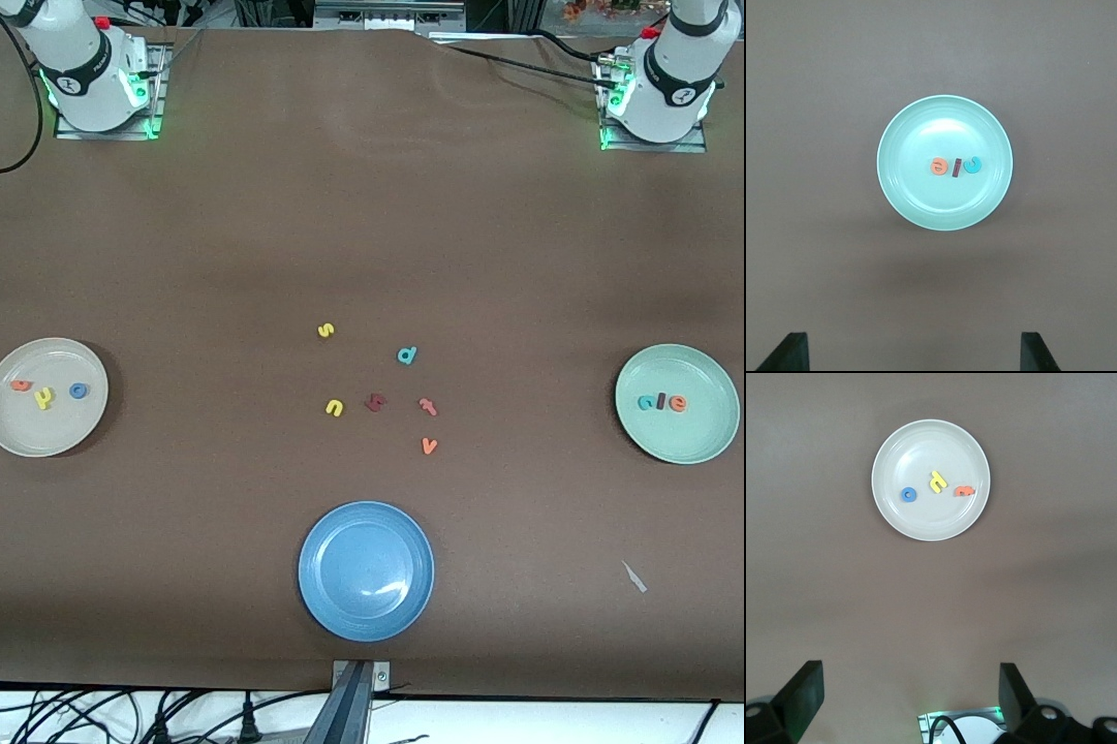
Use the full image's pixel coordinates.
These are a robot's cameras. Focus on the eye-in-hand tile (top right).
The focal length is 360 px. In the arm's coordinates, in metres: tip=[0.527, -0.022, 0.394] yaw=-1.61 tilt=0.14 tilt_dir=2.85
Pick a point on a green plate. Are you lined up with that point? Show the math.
Green plate: at (945, 210)
Spot straight below the gripper: (940, 187)
Error right in the image ≈ 0.007 m
Error up in the image ≈ -0.035 m
Image right, in the arm's axes = (cos(yaw), sin(yaw)) = (cos(-1.61), sin(-1.61)) = (-0.039, -0.999)
Image up, in the arm's axes = (-sin(yaw), cos(yaw)) = (0.999, -0.039)
Move = error right × image right + error up × image up = 0.007 × (-0.039, -0.999) + (-0.035) × (0.999, -0.039) = (-0.035, -0.006) m
New position = tip + move = (0.527, -0.022) + (-0.035, -0.006) = (0.492, -0.028) m
Distance to move = √((-0.035)² + (-0.006)²) = 0.036 m
Lined up (within 0.02 m)? 0.036 ≥ 0.02, so no
